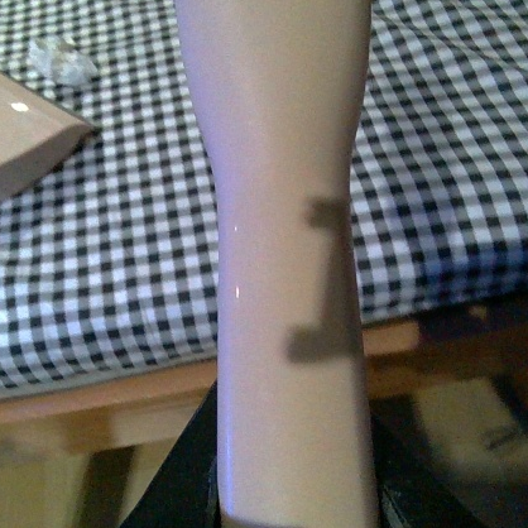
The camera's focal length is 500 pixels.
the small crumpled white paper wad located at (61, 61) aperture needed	4.4 cm.
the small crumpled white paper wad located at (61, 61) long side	6.8 cm.
